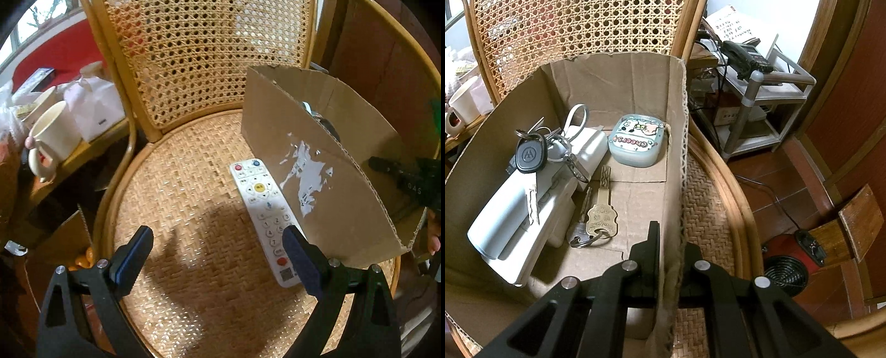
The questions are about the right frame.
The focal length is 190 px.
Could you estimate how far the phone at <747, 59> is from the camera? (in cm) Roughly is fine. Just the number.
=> 45
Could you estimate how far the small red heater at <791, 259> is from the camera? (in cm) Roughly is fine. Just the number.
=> 42
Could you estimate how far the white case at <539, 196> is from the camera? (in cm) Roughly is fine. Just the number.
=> 13
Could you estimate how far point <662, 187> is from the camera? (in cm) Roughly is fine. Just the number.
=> 20
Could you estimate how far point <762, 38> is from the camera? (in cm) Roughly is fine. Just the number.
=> 56
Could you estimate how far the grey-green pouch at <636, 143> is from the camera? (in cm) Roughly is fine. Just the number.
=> 19
